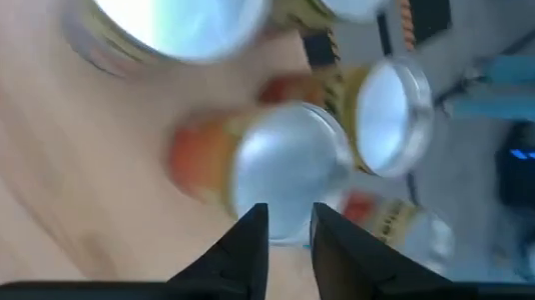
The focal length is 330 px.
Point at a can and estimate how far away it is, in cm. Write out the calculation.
Pixel: (266, 155)
Opposite edges: (231, 215), (297, 102)
Size in pixels = sqrt((297 - 231)^2 + (215 - 102)^2) = 131 px
Real size: about 6.1 cm
Depth = focal length * real size / size in pixels = 330 * 6.1 / 131 = 15.4 cm
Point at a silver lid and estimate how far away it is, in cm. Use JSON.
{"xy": [293, 169], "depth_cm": 14.9}
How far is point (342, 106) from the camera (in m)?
0.179
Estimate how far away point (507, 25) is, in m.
2.394
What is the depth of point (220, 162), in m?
0.151
